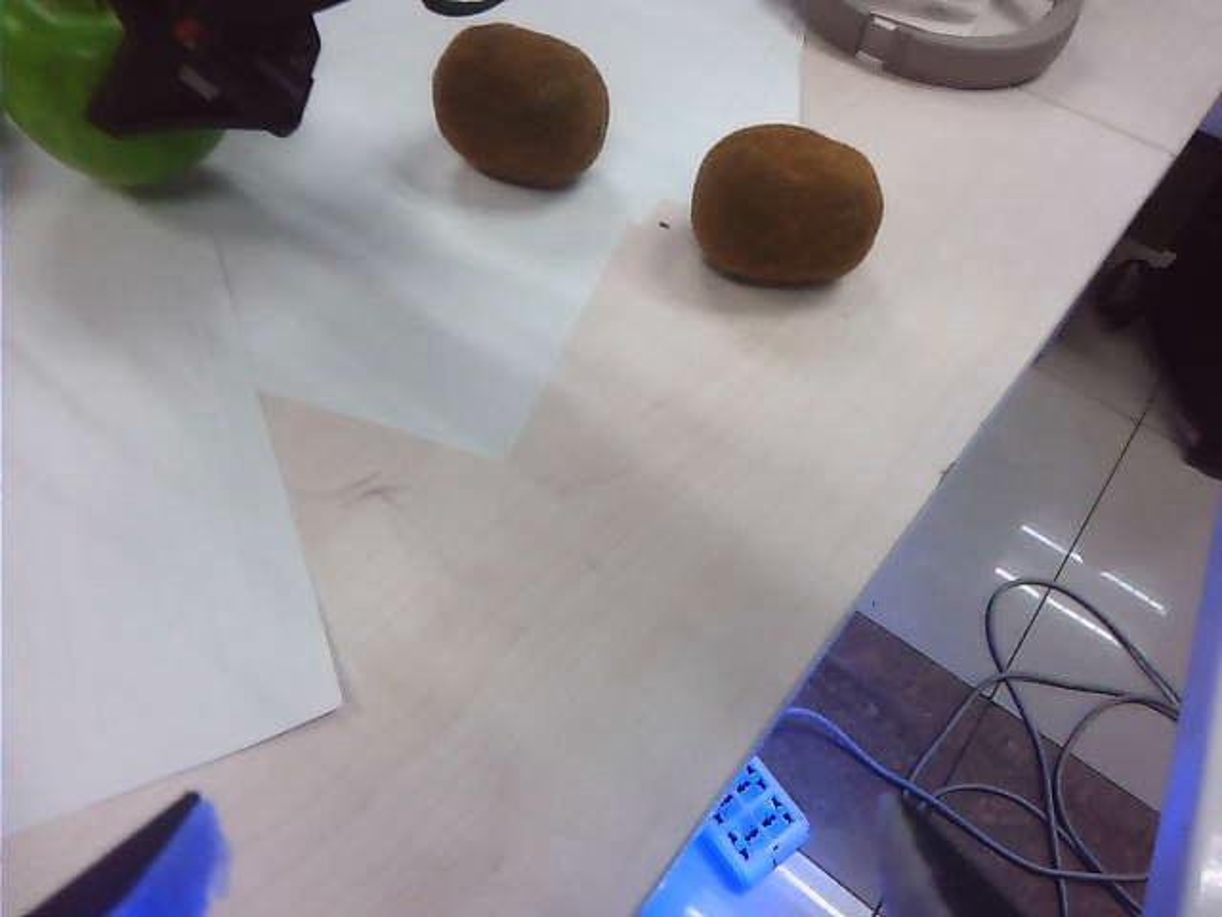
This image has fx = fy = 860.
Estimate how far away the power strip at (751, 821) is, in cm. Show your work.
Physical size ~ 10.2 cm
Endpoints: (715, 851), (787, 794)
Size in pixels = sqrt((787 - 715)**2 + (851 - 794)**2) = 92 px
Distance from the camera = focal length * physical size / size in pixels = 860 * 10.2 / 92 = 95.3 cm
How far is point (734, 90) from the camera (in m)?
0.436
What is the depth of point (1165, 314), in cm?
150.6
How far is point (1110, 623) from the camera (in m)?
1.188
